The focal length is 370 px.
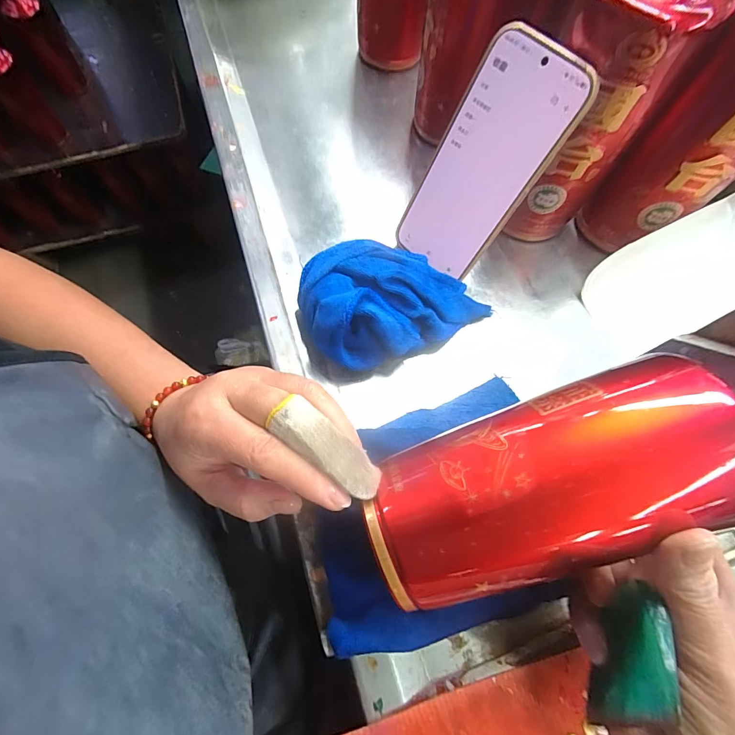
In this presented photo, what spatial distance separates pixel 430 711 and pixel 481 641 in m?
0.05

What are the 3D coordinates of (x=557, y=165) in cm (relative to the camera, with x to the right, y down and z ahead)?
(13.5, -14.3, 27.6)

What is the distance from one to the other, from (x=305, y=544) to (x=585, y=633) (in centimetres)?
16.1

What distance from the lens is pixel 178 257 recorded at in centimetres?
111.9

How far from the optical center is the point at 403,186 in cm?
38.1

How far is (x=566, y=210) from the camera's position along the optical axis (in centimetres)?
31.5

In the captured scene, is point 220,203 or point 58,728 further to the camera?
point 220,203

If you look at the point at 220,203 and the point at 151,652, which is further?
the point at 220,203

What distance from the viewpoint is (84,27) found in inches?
42.57

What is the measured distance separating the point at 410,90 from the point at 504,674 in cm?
53.5

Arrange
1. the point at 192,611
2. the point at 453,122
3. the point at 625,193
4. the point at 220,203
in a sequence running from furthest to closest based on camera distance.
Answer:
the point at 220,203 → the point at 625,193 → the point at 453,122 → the point at 192,611

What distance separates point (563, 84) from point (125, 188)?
3.680 feet

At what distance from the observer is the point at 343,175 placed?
381 millimetres

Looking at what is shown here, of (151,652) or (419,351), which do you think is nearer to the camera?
(151,652)

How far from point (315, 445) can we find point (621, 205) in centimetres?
31.5

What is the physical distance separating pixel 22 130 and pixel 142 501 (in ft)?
3.62

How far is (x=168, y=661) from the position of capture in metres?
0.17

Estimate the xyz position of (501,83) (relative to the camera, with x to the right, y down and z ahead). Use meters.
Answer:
(0.086, -0.181, 0.250)

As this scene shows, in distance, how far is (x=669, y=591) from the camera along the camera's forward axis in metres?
0.15

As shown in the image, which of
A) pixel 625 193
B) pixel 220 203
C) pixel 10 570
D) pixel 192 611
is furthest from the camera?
pixel 220 203

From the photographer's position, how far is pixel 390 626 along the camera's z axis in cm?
19.1

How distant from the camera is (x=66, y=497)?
16.5 centimetres

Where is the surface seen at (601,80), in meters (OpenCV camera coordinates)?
(0.133, -0.163, 0.224)
